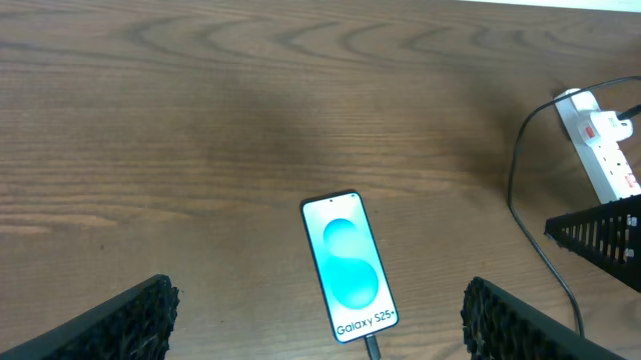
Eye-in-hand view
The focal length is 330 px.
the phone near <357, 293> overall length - 15.9 cm
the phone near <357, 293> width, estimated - 7.3 cm
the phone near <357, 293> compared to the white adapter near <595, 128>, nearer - the phone
